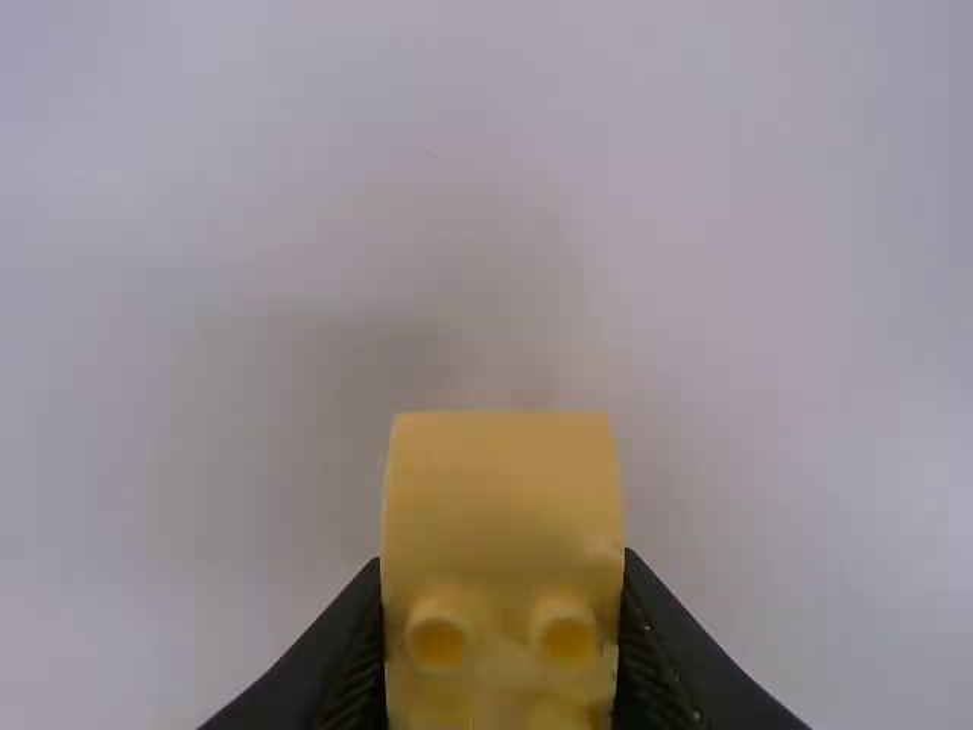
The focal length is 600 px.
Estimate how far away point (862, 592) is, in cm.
12.6
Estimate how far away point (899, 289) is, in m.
0.117
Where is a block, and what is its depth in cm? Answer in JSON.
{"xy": [505, 520], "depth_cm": 8.0}
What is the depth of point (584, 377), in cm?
12.0
